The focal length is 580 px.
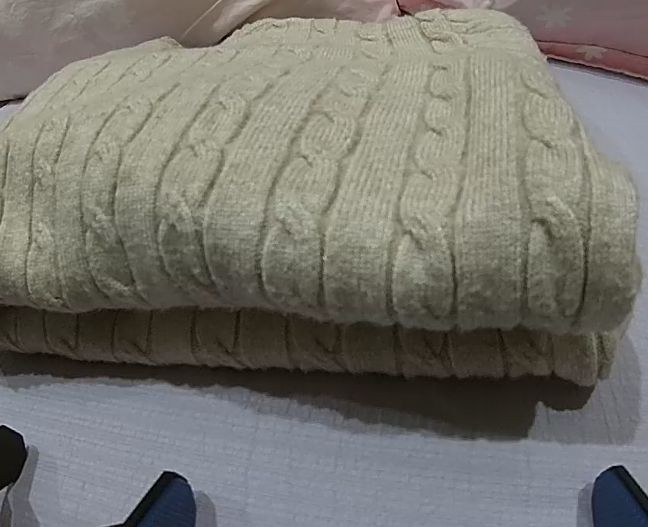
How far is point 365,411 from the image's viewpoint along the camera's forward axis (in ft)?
0.448

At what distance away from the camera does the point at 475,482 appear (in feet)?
0.388

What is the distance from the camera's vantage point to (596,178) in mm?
98

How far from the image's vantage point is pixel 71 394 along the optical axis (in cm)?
14.3

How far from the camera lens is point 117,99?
0.422 ft

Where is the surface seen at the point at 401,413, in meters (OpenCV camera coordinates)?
(0.020, 0.039, 0.135)

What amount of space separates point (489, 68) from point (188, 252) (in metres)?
0.082

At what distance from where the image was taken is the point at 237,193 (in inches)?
4.48

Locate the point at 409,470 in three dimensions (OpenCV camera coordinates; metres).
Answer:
(0.020, 0.051, 0.123)

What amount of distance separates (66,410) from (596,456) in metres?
0.154

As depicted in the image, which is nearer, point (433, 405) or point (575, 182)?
point (575, 182)

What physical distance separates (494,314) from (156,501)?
0.246 ft

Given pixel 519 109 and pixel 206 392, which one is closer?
pixel 519 109

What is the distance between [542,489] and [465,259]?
0.207 feet

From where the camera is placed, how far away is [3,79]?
31.0 centimetres

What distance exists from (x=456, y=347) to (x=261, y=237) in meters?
0.048

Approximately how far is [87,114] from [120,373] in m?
0.072

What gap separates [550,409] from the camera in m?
0.129

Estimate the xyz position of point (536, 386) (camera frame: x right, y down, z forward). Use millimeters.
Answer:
(58, 33, 135)

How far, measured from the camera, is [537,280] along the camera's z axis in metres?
0.098
